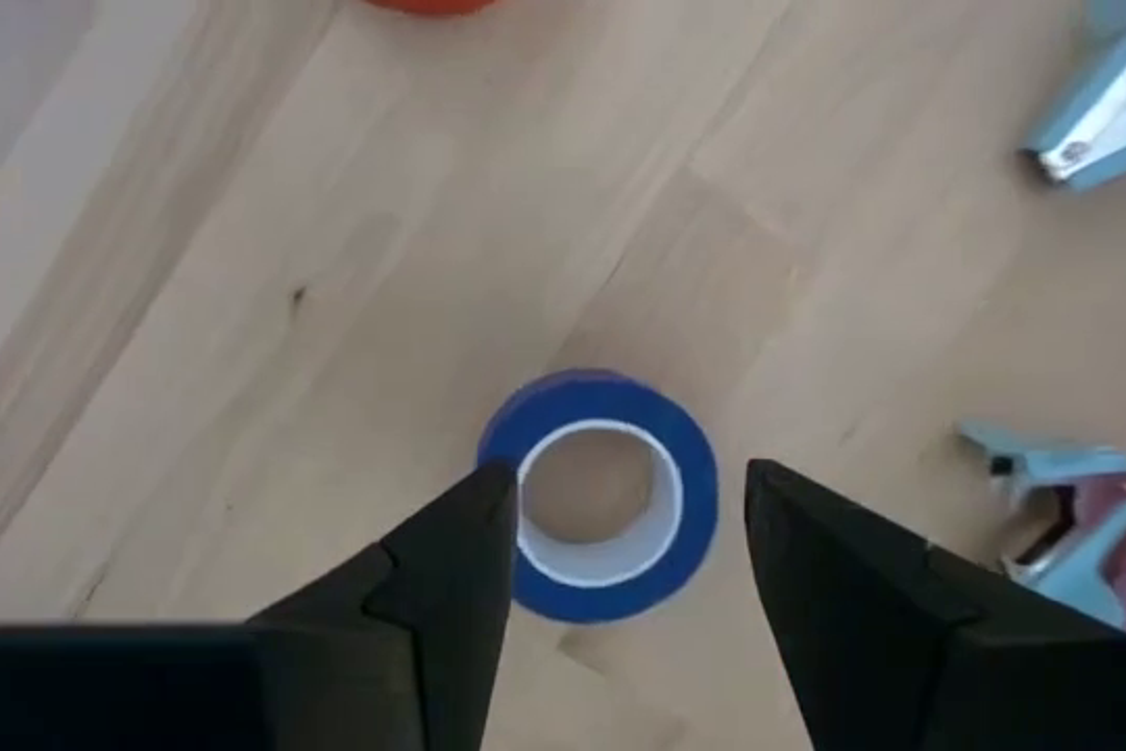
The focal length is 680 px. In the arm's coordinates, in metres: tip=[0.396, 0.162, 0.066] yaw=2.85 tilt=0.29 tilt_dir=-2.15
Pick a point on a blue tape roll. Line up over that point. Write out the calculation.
Blue tape roll: pixel (601, 497)
Spot straight below the gripper: (599, 431)
Offset right in the picture ≈ 0.004 m
Offset up in the picture ≈ -0.023 m
Picture right, in the arm's axes = (cos(yaw), sin(yaw)) = (cos(2.85), sin(2.85)) = (-0.958, 0.287)
Picture up, in the arm's axes = (-sin(yaw), cos(yaw)) = (-0.287, -0.958)
Move = offset right * picture right + offset up * picture up = 0.004 * (-0.958, 0.287) + (-0.023) * (-0.287, -0.958) = (0.003, 0.023) m
Target = tip + move = (0.396, 0.162) + (0.003, 0.023) = (0.399, 0.185) m
Length of the move = sqrt(0.003^2 + 0.023^2) = 0.023 m
Lined up before the move (within 0.02 m)? 0.023 >= 0.02, so no
